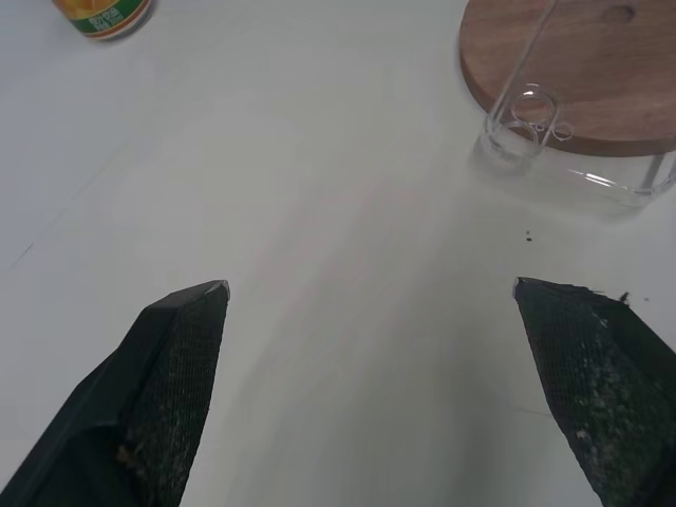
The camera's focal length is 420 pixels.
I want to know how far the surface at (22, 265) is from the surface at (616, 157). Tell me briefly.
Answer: The distance is about 330 mm.
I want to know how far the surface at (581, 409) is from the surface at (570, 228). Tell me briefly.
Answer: The distance is about 118 mm.
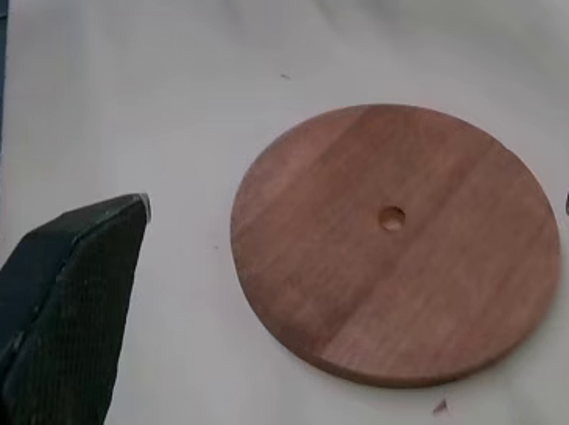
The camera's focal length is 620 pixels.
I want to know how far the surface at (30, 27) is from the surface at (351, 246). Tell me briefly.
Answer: The distance is about 254 mm.
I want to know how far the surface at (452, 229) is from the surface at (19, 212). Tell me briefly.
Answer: The distance is about 201 mm.
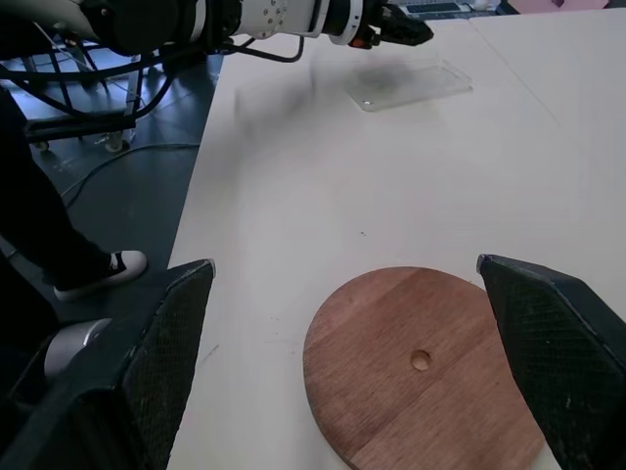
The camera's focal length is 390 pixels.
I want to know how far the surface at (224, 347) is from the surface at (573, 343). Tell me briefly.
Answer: The distance is about 215 mm.
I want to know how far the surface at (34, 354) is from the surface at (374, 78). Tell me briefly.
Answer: The distance is about 484 mm.
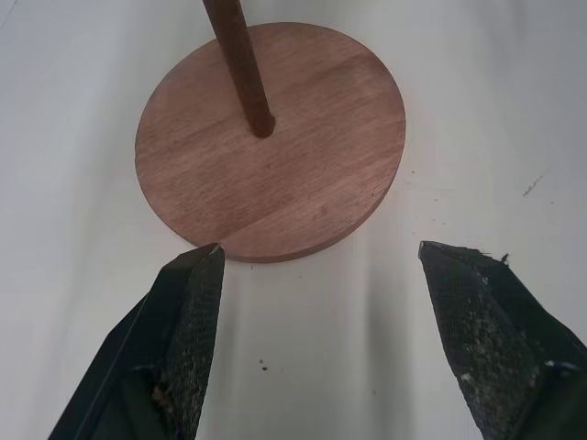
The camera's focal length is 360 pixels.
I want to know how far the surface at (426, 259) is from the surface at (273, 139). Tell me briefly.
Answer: The distance is about 108 mm.
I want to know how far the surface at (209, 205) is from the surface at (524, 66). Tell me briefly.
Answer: The distance is about 178 mm.
